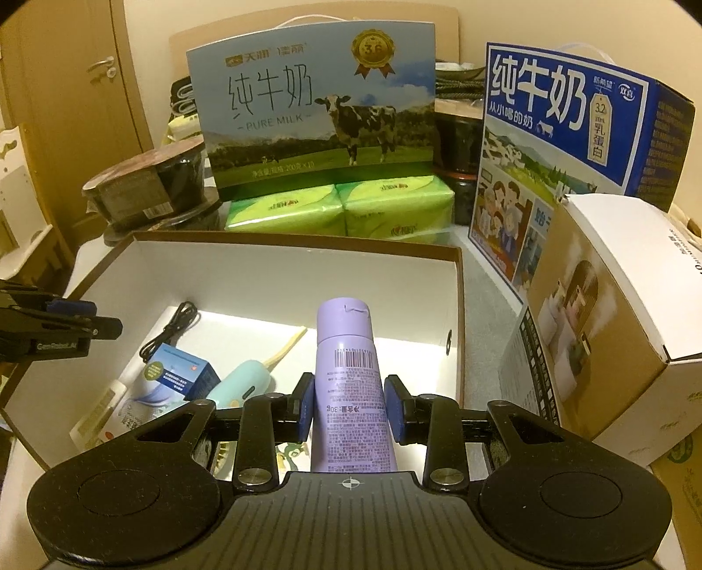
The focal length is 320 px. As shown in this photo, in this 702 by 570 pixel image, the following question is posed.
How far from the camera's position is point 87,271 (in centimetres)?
47.4

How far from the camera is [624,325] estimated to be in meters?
0.10

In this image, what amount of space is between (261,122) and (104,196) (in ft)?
0.80

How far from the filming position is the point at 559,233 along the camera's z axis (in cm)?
17.1

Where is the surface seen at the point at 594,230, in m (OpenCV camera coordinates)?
(0.129, -0.039, 0.134)

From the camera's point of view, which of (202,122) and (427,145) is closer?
(202,122)

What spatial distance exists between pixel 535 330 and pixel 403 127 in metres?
0.27

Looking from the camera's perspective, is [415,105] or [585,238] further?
[415,105]

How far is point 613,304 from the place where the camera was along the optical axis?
11.4cm

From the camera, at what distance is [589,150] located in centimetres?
19.1

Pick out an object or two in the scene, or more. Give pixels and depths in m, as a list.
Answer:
- purple bottle [351,386]: 0.123 m
- open box [298,259]: 0.275 m
- small blue carton [182,368]: 0.263 m

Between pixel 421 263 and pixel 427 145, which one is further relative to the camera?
pixel 427 145

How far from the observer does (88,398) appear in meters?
0.26

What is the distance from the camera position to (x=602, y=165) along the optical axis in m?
0.18

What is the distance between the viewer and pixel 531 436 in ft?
0.24

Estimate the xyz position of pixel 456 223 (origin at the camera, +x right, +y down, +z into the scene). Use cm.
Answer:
(16.3, -12.2, 47.0)

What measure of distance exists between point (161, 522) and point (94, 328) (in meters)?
0.22

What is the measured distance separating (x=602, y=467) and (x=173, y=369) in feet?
0.99
